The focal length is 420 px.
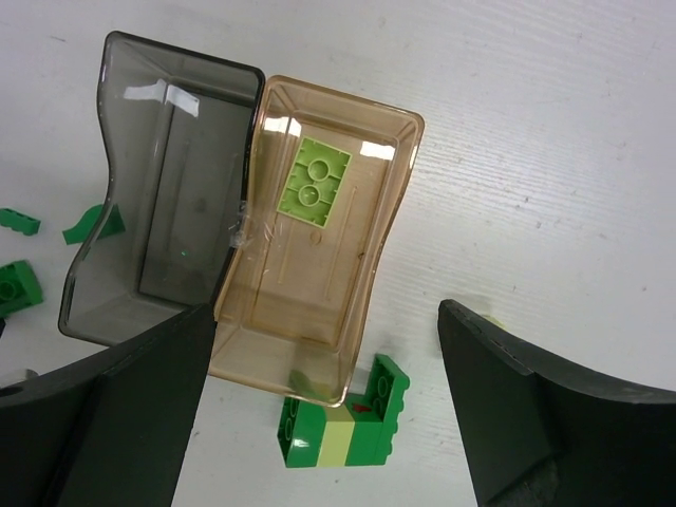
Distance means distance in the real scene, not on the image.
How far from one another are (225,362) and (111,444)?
6.02 inches

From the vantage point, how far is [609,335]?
0.282 metres

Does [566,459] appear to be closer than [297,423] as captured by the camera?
Yes

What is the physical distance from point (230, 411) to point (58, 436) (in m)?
0.246

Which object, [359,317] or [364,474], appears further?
[364,474]

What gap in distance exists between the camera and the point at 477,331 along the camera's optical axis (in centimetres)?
11.0

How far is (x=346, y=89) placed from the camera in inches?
10.29

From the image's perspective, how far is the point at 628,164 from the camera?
0.264 meters

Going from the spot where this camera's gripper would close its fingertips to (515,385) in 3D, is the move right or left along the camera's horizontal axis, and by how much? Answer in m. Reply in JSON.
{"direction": "right", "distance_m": 0.040}

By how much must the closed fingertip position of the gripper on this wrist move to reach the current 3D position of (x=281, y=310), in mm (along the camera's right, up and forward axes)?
(-35, -17, 136)

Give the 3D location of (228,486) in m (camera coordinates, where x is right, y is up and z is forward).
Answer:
(-0.083, -0.171, 0.308)

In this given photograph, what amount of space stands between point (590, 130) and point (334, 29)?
17.3 cm

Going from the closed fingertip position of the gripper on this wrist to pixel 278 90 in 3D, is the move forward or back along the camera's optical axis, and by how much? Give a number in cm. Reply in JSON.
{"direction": "forward", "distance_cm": 5.8}

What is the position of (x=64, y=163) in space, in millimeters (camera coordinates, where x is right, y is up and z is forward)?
(-182, 62, 273)

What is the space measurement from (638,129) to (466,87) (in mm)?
113

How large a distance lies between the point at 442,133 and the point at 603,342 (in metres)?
0.181

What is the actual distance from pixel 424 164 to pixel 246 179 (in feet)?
0.377

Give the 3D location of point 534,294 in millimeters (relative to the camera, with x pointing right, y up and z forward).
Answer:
(131, -25, 279)

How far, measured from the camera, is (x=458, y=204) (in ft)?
0.889

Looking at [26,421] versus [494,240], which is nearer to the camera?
[26,421]

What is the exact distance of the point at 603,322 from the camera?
0.281 metres

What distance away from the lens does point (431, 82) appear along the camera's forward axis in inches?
10.21

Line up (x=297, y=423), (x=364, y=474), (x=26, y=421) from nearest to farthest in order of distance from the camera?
(x=26, y=421) < (x=297, y=423) < (x=364, y=474)

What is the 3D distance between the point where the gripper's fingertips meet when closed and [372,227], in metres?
0.134

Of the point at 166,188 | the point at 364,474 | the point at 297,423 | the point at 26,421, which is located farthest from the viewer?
the point at 364,474

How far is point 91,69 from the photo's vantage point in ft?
0.864

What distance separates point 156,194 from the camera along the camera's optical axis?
274 mm
